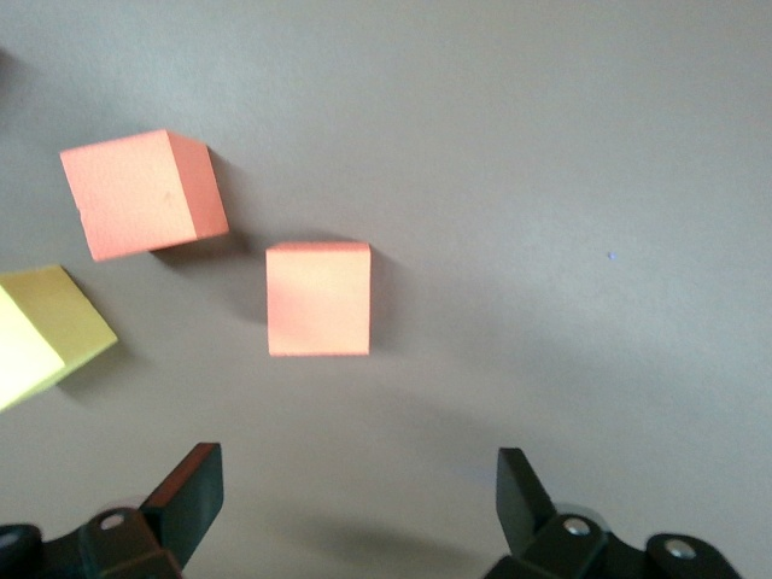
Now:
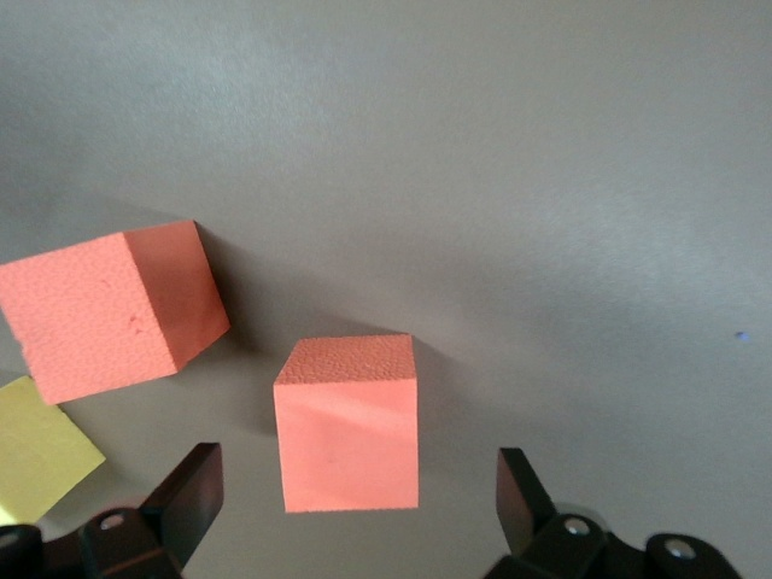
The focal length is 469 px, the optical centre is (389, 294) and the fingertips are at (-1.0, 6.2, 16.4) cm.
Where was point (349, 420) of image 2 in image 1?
[321, 280]
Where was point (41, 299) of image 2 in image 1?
[100, 177]
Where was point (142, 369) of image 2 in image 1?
[171, 234]
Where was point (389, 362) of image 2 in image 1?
[350, 247]
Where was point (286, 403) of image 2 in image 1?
[275, 266]
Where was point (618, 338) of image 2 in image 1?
[522, 253]
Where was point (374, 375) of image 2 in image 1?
[340, 249]
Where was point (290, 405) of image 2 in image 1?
[278, 268]
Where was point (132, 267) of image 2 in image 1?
[170, 155]
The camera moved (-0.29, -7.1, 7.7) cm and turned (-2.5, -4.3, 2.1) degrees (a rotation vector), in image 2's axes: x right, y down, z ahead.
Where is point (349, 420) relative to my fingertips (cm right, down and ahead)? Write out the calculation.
Same point in image 1: (321, 280)
Lens distortion: small
Corrected for the turn = (321, 280) rotated by (2.5, 4.3, -2.1) degrees = (356, 262)
Parallax in y = 262 - 420 = -158 px
Pixels from centre = 262 - 294 = -32 px
Depth = (focal length * move down - pixels from centre * move ahead) / parallax = (469 * (-7.1) - (-32) * 7.7) / (-158) = (-3329.9 - (-246.4)) / (-158) = -3083.5 / (-158) = 19.5 cm
Right of the camera = (x - centre x) * depth / focal length = (349 - 389) * 19.5 / 469 = -1.7 cm
Down from the camera = (y - centre y) * depth / focal length = (420 - 294) * 19.5 / 469 = 5.2 cm
Offset = (right, down, depth) - fingertips = (-1.7, 5.2, 19.5) - (-1.0, 6.2, 16.4) = (-0.7, -1.0, 3.1) cm
Between the fingers? no
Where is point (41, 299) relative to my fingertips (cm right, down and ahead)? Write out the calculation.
Same point in image 1: (100, 177)
Lens distortion: small
Corrected for the turn = (100, 177) rotated by (2.5, 4.3, -2.1) degrees = (139, 170)
Parallax in y = 170 - 299 = -129 px
Pixels from centre = 170 - 294 = -124 px
Depth = (focal length * move down - pixels from centre * move ahead) / parallax = (469 * (-7.1) - (-124) * 7.7) / (-129) = (-3329.9 - (-954.8)) / (-129) = -2375.1 / (-129) = 18.4 cm
Right of the camera = (x - centre x) * depth / focal length = (41 - 389) * 18.4 / 469 = -13.7 cm
Down from the camera = (y - centre y) * depth / focal length = (299 - 294) * 18.4 / 469 = 0.2 cm
Offset = (right, down, depth) - fingertips = (-13.7, 0.2, 18.4) - (-1.0, 6.2, 16.4) = (-12.7, -6.0, 2.0) cm
Between the fingers? no
